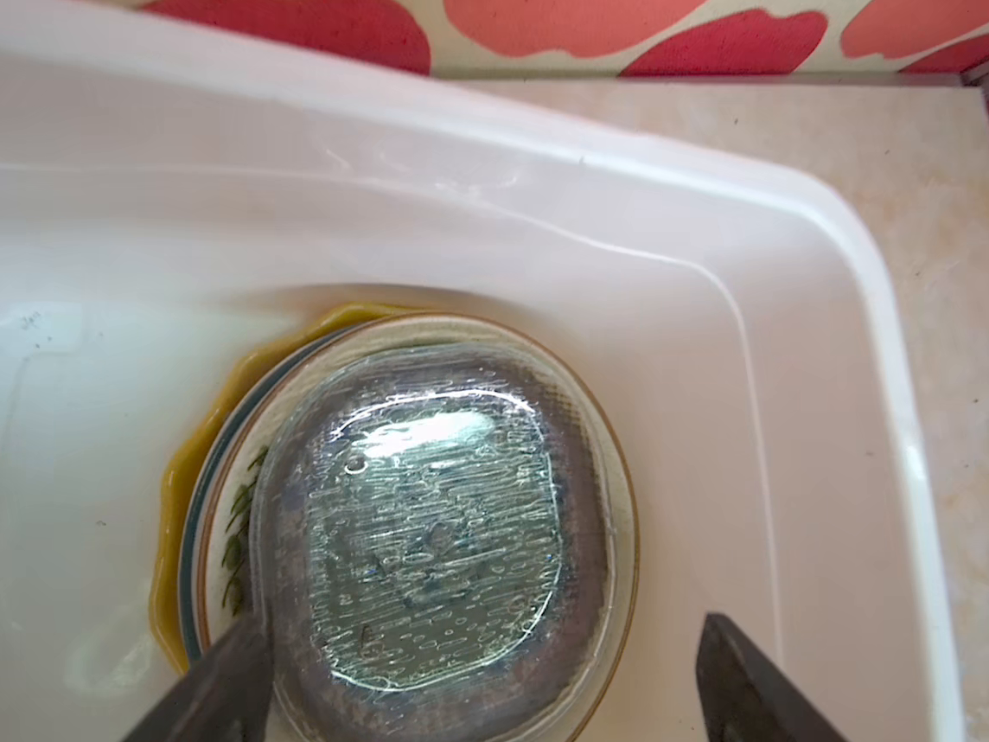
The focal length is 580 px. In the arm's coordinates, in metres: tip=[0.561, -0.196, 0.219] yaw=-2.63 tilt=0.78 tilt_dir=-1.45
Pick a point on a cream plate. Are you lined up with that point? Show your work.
Cream plate: pixel (613, 471)
Spot straight below the gripper: (342, 540)
Error right in the image: about 0.116 m
Error up in the image: about 0.024 m
Image right, in the arm's axes = (cos(yaw), sin(yaw)) = (cos(-2.63), sin(-2.63)) = (-0.872, -0.490)
Image up, in the arm's axes = (-sin(yaw), cos(yaw)) = (0.490, -0.872)
Move = error right * image right + error up * image up = 0.116 * (-0.872, -0.490) + 0.024 * (0.490, -0.872) = (-0.089, -0.078) m
Goal = tip + move = (0.561, -0.196) + (-0.089, -0.078) = (0.472, -0.274) m
Distance to move = sqrt((-0.089)^2 + (-0.078)^2) = 0.118 m
Lined up (within 0.02 m)? 0.118 >= 0.02, so no
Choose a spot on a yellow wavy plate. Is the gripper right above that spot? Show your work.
Yellow wavy plate: pixel (175, 504)
Spot straight below the gripper: (342, 540)
Error right in the image: about -0.063 m
Error up in the image: about 0.014 m
Image right, in the arm's axes = (cos(yaw), sin(yaw)) = (cos(-2.63), sin(-2.63)) = (-0.872, -0.490)
Image up, in the arm's axes = (-sin(yaw), cos(yaw)) = (0.490, -0.872)
Move = error right * image right + error up * image up = -0.063 * (-0.872, -0.490) + 0.014 * (0.490, -0.872) = (0.062, 0.019) m
Goal = tip + move = (0.561, -0.196) + (0.062, 0.019) = (0.623, -0.177) m
Distance to move = sqrt(0.062^2 + 0.019^2) = 0.065 m
Lined up (within 0.02 m)? 0.065 >= 0.02, so no
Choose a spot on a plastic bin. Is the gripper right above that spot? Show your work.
Plastic bin: pixel (117, 180)
Spot straight below the gripper: (342, 540)
Error right in the image: about -0.075 m
Error up in the image: about 0.096 m
Image right, in the arm's axes = (cos(yaw), sin(yaw)) = (cos(-2.63), sin(-2.63)) = (-0.872, -0.490)
Image up, in the arm's axes = (-sin(yaw), cos(yaw)) = (0.490, -0.872)
Move = error right * image right + error up * image up = -0.075 * (-0.872, -0.490) + 0.096 * (0.490, -0.872) = (0.112, -0.047) m
Goal = tip + move = (0.561, -0.196) + (0.112, -0.047) = (0.673, -0.243) m
Distance to move = sqrt(0.112^2 + (-0.047)^2) = 0.121 m
Lined up (within 0.02 m)? 0.121 >= 0.02, so no
